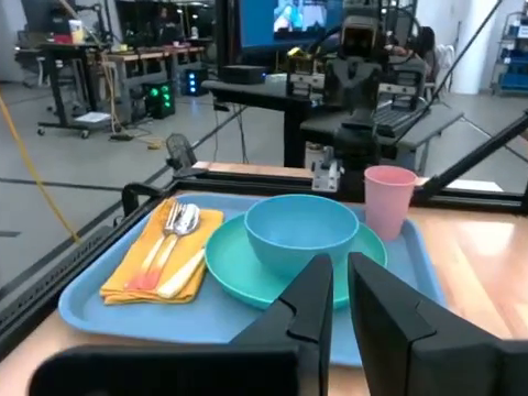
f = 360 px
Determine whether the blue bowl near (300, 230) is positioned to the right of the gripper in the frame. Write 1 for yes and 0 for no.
0

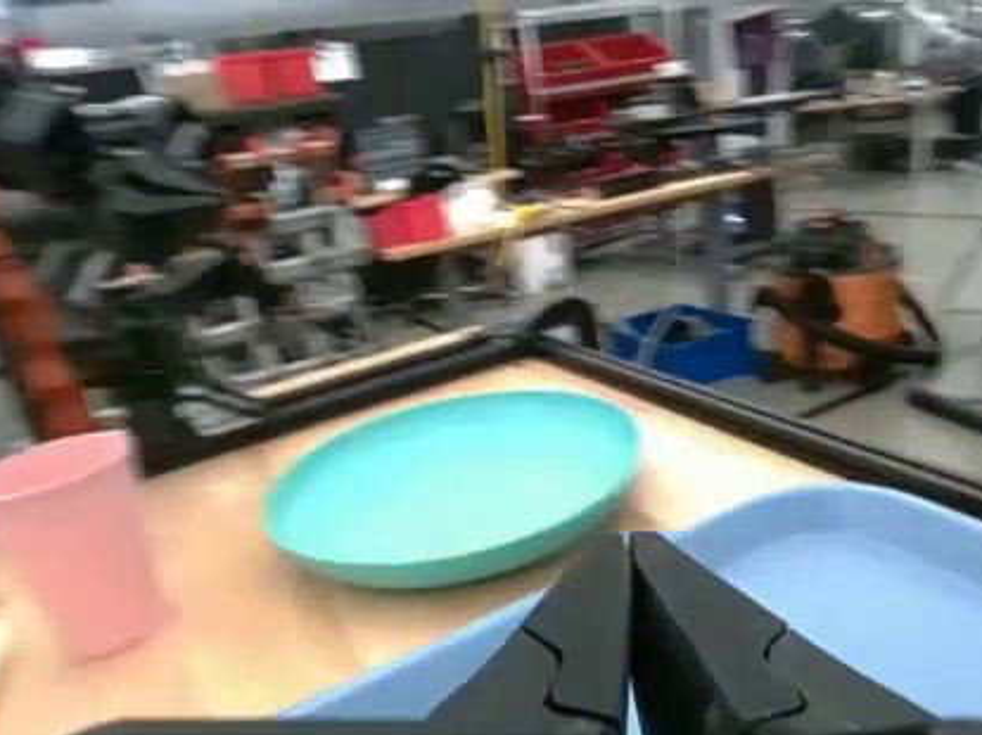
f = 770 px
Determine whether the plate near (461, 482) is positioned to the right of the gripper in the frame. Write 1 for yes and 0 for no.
0

